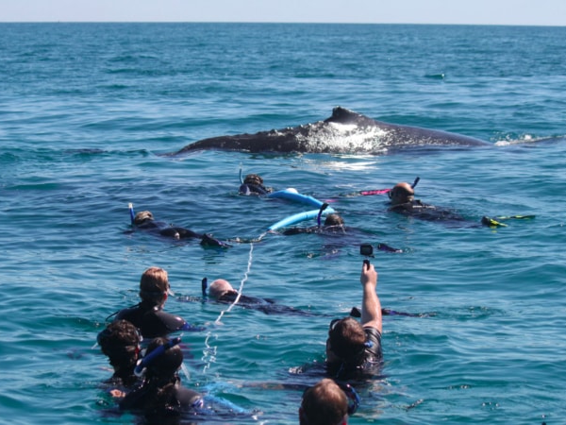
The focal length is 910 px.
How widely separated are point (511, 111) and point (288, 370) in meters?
26.7

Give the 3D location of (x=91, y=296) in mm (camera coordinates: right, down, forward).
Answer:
(-2456, 1073, 11652)

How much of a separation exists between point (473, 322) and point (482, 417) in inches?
114

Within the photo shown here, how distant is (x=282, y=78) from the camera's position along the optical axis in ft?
165

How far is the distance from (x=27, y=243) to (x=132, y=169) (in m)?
7.34

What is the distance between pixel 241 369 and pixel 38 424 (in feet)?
7.21

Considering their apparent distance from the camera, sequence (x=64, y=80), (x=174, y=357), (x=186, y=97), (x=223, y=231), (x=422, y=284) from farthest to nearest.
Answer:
(x=64, y=80)
(x=186, y=97)
(x=223, y=231)
(x=422, y=284)
(x=174, y=357)

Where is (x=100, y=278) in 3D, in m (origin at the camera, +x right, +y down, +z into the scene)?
(-2.53, 0.91, 12.58)

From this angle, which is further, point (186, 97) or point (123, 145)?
point (186, 97)

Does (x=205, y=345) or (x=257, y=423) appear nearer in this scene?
(x=257, y=423)

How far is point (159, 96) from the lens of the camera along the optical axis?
39985mm

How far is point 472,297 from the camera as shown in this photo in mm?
11869

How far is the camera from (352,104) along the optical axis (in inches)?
1464

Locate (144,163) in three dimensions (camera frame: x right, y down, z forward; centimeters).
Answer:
(-346, -122, 2271)

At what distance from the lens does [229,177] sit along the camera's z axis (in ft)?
67.8

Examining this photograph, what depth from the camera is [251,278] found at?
12751 mm

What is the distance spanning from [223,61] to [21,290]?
55364 millimetres

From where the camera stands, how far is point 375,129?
23.7m

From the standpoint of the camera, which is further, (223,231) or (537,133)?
(537,133)

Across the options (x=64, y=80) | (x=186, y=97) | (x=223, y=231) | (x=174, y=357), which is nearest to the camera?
(x=174, y=357)

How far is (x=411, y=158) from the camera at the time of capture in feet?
74.0

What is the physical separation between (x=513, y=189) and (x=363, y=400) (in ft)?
39.4

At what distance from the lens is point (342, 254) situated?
46.0ft
